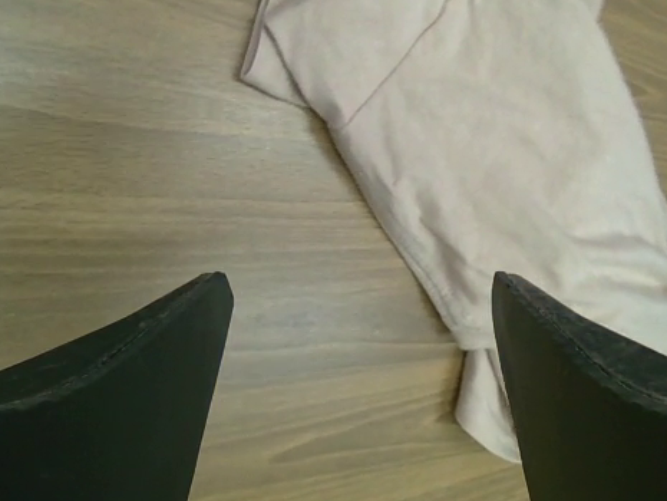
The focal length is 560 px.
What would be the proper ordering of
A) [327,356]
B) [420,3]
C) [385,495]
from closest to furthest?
[420,3], [327,356], [385,495]

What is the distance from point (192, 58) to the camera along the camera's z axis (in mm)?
218

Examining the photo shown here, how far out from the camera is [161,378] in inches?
4.31

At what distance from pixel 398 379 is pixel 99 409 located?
226 millimetres

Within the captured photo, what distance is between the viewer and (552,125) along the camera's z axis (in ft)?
0.91

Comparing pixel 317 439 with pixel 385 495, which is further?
pixel 385 495

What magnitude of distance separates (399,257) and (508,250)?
56 mm

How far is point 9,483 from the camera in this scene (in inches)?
2.67

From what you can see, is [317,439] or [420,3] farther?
[317,439]

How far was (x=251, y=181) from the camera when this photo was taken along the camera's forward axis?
0.24 meters

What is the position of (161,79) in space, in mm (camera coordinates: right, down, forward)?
(-65, -65, 215)

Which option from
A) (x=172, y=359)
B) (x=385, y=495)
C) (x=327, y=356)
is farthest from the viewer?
(x=385, y=495)

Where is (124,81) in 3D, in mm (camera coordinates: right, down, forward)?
(-76, -62, 209)

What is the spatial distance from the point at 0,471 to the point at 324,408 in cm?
22.2

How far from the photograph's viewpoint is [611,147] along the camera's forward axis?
28.7 cm

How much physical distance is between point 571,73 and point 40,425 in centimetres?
27.6

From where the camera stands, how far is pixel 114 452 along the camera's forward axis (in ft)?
0.30

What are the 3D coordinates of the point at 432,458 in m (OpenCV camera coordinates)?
(0.057, 0.118, 0.321)

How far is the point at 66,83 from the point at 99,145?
2.3 cm

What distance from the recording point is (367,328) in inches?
11.13

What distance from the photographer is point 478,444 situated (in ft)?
1.11

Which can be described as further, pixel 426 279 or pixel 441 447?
pixel 441 447

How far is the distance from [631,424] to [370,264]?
21.0 cm
